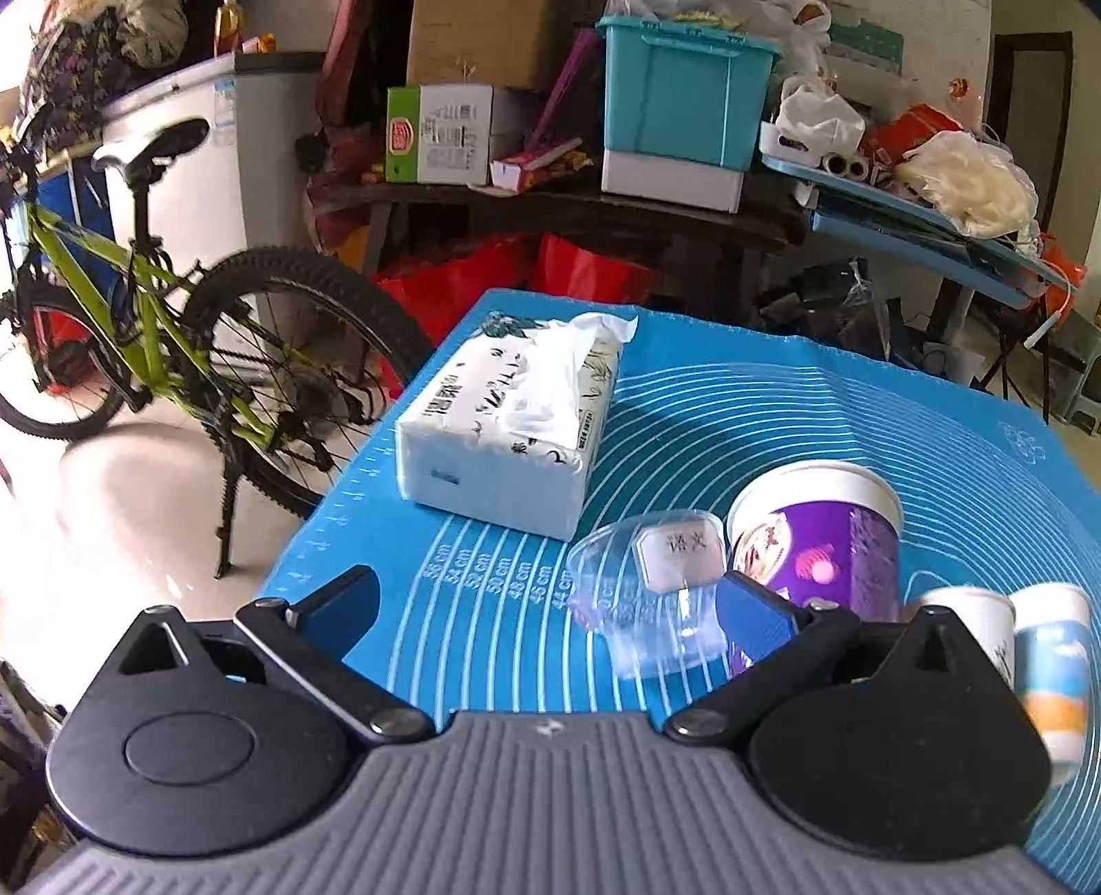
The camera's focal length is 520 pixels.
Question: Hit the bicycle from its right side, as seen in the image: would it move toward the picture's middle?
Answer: no

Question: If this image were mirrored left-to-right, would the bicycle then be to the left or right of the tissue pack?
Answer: right

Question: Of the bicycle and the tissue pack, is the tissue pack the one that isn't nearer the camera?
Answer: no

